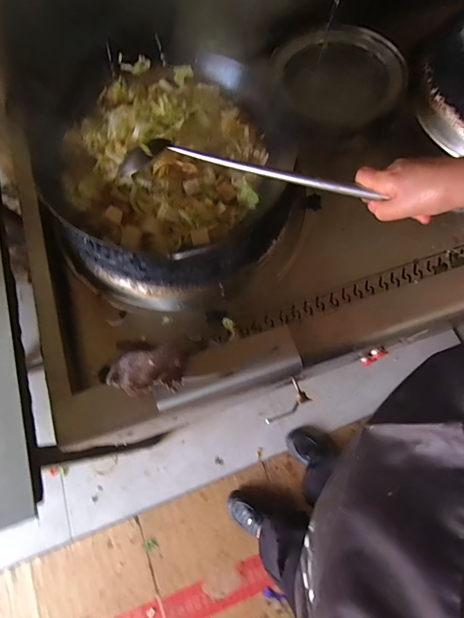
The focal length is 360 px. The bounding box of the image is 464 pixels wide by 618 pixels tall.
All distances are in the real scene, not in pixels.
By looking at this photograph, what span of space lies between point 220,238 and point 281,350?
215 mm

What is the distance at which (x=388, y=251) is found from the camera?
0.739 metres

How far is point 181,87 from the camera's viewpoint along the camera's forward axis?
2.342 ft

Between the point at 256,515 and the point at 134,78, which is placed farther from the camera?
the point at 256,515

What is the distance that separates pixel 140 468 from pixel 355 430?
0.760m

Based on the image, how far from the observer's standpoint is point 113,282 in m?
0.665

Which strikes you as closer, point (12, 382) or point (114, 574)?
point (12, 382)

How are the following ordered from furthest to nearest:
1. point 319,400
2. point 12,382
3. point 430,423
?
point 319,400 > point 12,382 > point 430,423

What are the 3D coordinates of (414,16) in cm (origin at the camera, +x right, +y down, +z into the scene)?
(46.2, -73.9, 90.3)

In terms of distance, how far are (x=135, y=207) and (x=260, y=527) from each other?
101.2 cm

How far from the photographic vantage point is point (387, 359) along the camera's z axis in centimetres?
134.6

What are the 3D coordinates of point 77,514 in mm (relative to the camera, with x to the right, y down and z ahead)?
(-512, 683, 1186)

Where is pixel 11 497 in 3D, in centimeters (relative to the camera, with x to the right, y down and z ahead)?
(-32.1, 27.5, 52.1)

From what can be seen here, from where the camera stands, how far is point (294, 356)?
0.607 meters

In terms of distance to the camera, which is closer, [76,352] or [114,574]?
[76,352]

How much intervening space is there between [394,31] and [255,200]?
0.761m

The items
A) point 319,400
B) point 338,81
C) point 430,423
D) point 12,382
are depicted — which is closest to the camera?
point 430,423

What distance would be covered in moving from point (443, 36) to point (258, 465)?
53.53 inches

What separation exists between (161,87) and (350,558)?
79.4cm

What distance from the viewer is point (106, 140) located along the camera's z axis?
648mm

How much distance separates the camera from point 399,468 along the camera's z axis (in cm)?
22.7

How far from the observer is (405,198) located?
0.412 meters

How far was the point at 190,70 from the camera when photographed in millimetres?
692
